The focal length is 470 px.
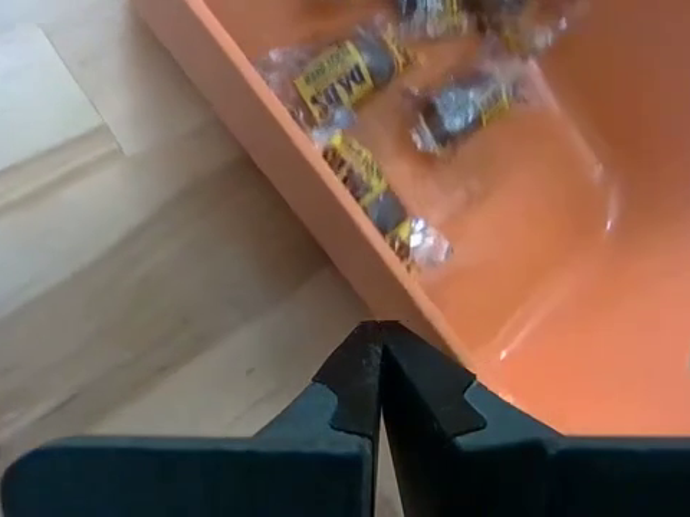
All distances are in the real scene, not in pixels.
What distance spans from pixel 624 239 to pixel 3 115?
22.3cm

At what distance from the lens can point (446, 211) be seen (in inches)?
6.74

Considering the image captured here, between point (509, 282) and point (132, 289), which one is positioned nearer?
point (132, 289)

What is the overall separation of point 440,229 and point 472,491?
0.12m

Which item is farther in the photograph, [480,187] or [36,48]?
[480,187]

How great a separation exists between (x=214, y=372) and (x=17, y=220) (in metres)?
0.07

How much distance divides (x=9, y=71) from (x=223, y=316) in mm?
87

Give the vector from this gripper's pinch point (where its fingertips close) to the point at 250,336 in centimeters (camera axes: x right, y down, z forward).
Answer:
(-3.7, 0.3, 2.6)

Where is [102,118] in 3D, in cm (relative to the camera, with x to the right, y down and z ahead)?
(-6.8, -3.9, 12.9)

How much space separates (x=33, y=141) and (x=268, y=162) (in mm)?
62

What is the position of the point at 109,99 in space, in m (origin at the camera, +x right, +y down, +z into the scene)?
(-0.066, -0.045, 0.130)

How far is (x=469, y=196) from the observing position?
17.6 cm

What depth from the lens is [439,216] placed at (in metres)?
0.17

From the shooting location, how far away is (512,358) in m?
0.17

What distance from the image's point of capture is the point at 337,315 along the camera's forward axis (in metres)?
0.15

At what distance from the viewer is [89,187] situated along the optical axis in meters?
0.12

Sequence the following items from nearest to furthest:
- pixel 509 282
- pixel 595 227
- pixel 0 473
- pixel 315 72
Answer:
pixel 0 473 → pixel 315 72 → pixel 509 282 → pixel 595 227

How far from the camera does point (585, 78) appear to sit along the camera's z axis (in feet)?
0.63

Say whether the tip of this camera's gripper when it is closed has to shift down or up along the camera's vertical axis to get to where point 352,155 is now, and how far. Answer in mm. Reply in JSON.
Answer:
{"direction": "up", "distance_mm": 54}

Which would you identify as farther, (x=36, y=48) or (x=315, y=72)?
(x=315, y=72)

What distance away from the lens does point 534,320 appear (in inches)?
7.01

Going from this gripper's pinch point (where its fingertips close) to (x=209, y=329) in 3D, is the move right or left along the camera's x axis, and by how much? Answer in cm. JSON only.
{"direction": "left", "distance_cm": 4.8}

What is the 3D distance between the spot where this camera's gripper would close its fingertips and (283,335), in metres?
0.04

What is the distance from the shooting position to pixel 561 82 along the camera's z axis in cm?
19.6

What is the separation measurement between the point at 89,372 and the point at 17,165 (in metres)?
0.06

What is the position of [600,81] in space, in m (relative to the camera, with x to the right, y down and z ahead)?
(0.105, -0.073, 0.191)

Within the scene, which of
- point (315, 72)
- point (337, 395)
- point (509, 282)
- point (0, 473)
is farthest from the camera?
point (509, 282)
